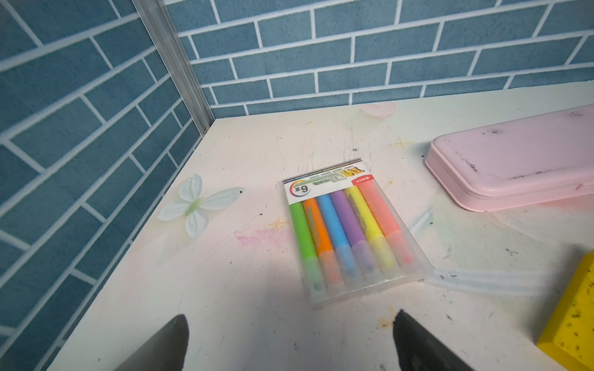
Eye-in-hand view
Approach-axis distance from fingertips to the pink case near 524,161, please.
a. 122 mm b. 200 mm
a
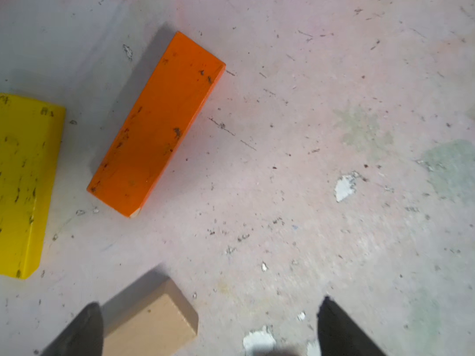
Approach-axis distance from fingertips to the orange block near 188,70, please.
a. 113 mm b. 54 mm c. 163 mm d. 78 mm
d
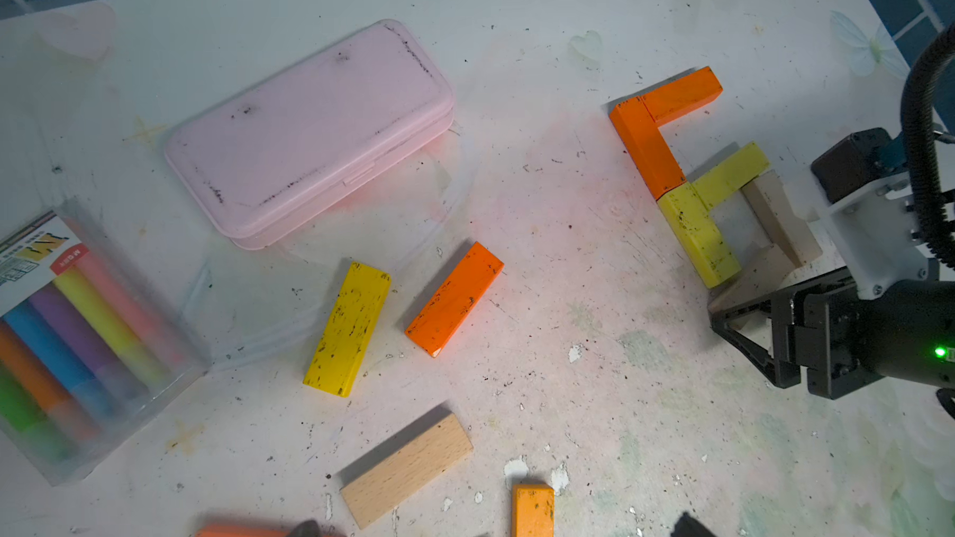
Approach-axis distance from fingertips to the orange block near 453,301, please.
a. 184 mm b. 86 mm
a
